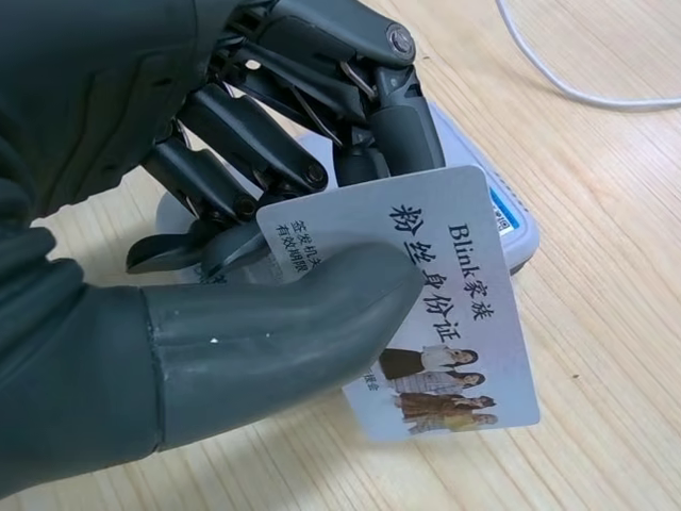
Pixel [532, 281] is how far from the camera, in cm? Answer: 19.7
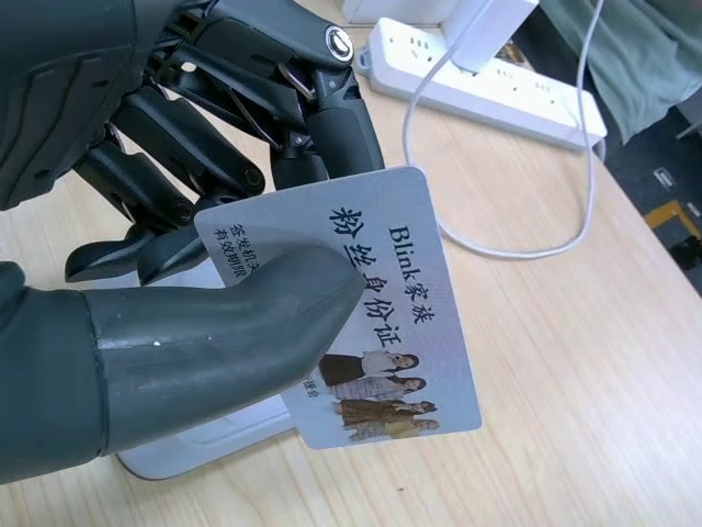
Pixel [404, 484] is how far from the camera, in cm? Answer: 24.5
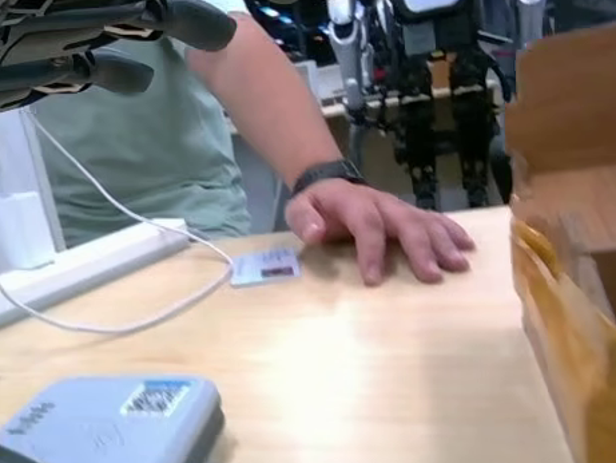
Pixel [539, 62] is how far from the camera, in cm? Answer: 27.6
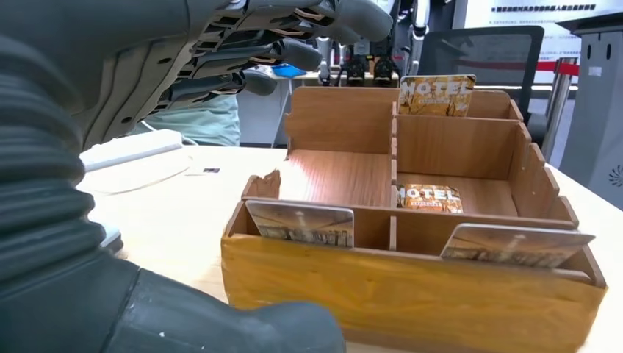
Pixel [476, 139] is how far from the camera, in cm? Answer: 25.6
